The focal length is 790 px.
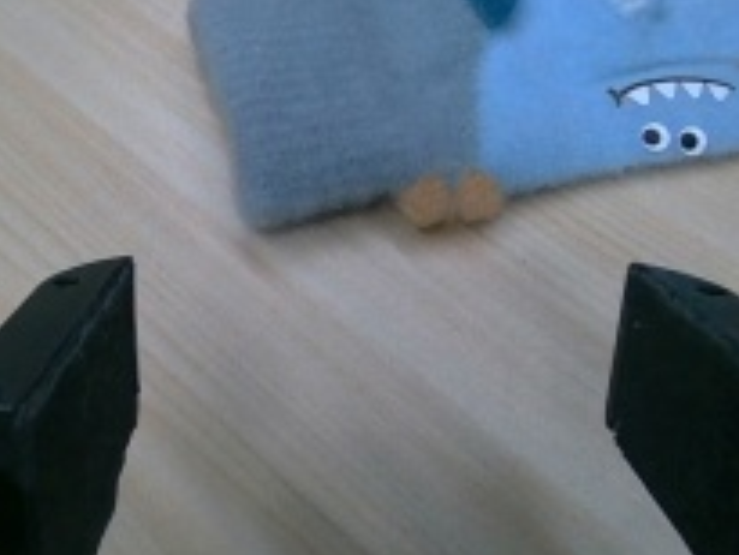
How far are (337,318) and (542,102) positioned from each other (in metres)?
0.059

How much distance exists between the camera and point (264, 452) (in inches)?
5.01

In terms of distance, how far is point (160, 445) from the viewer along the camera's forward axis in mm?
127

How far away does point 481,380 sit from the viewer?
134 millimetres

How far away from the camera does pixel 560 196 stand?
15.2 centimetres

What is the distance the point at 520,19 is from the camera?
161mm

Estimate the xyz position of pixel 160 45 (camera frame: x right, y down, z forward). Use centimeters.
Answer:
(-4.6, -5.1, 16.8)

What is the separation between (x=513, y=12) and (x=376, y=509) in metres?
0.102

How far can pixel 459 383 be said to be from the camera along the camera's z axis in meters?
0.134

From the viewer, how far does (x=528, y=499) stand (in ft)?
0.411

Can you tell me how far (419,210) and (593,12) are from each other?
0.059 meters

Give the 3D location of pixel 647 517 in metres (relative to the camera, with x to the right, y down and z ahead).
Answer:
(0.042, 0.036, 0.125)

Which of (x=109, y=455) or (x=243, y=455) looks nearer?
(x=109, y=455)

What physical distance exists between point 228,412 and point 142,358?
1.9 centimetres

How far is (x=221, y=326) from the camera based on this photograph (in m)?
0.137

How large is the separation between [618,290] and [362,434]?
2.06 inches

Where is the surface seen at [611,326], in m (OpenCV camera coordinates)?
(0.041, 0.008, 0.139)

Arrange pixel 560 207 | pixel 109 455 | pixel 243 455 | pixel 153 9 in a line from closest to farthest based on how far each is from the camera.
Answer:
pixel 109 455
pixel 243 455
pixel 560 207
pixel 153 9

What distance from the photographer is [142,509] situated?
0.122 meters

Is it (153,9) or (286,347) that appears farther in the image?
(153,9)

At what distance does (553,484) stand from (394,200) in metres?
0.056

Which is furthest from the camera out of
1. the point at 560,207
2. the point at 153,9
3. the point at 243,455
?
the point at 153,9

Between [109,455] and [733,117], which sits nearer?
[109,455]
